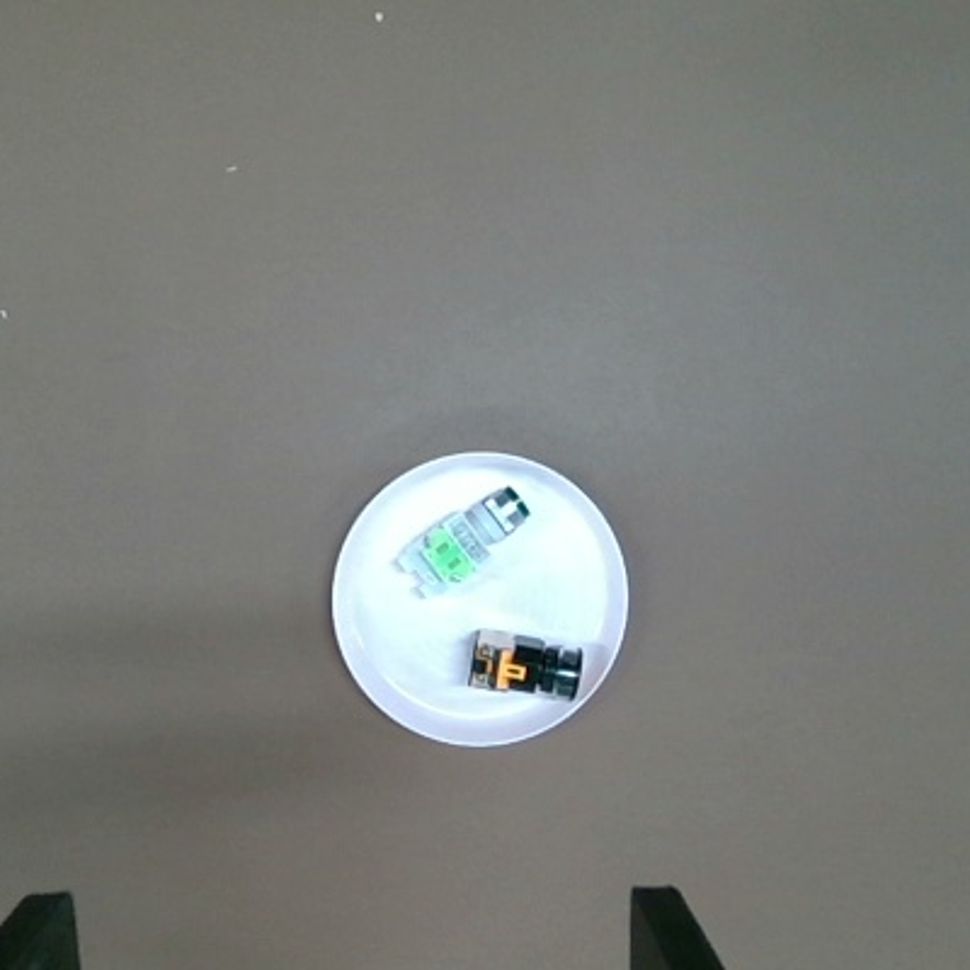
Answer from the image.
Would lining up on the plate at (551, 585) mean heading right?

yes

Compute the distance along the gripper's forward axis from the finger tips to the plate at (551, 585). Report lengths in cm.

around 43.4 cm

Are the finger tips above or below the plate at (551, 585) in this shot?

below

